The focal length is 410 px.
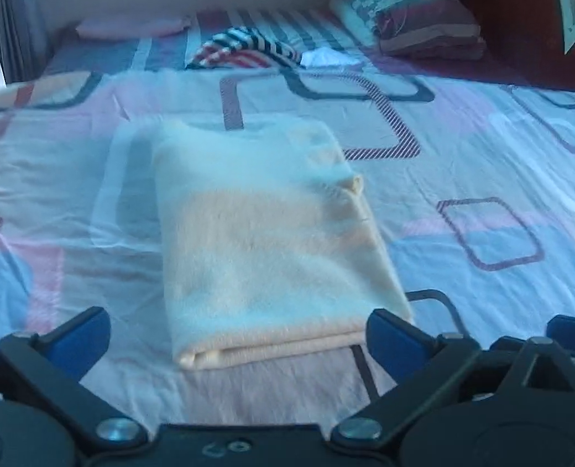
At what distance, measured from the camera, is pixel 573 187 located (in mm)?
471

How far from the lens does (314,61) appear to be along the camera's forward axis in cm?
123.3

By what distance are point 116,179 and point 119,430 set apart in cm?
37.9

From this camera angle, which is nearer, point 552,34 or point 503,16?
point 552,34

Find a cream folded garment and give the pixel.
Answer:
(267, 237)

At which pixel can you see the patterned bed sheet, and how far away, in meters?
(500, 182), 0.455 meters

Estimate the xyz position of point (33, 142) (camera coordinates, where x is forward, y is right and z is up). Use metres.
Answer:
(0.423, -0.308, 0.109)

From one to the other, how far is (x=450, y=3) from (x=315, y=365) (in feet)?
5.31

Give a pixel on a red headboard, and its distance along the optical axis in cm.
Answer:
(544, 5), 118.9 cm

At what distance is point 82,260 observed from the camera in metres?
0.31

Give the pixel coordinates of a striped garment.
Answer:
(245,52)

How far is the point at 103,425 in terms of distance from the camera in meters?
0.06

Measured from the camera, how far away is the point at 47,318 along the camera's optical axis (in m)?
0.27

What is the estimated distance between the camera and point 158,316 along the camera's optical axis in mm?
285

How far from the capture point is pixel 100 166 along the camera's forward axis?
0.41 metres

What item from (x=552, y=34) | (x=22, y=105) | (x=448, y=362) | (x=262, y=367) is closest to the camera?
(x=448, y=362)

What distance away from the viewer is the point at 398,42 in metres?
1.42

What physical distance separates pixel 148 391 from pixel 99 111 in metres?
0.40

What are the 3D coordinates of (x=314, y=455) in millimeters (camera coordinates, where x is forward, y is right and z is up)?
(58, 5, -35)

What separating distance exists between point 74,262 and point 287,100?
1.187 feet

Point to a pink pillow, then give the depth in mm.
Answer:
(135,26), 1489 mm

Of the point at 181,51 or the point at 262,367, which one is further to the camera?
the point at 181,51
